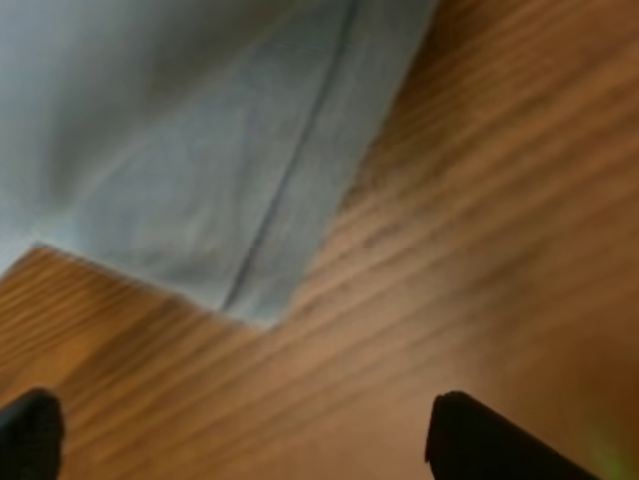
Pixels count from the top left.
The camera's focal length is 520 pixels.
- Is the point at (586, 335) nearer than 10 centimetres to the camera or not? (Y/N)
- N
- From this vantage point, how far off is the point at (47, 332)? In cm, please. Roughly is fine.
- roughly 14 centimetres
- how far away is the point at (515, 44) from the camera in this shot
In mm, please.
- roughly 118 millimetres
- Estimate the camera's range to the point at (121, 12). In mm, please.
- roughly 104 millimetres
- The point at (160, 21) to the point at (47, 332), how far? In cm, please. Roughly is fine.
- roughly 9 centimetres
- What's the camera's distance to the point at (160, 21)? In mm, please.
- roughly 106 millimetres
